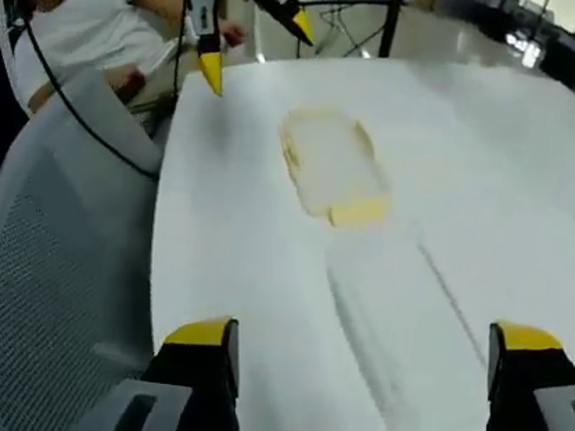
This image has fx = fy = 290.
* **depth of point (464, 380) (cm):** 20
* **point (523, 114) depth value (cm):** 46
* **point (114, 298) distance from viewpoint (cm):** 26
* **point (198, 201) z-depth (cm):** 34
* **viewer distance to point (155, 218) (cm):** 32
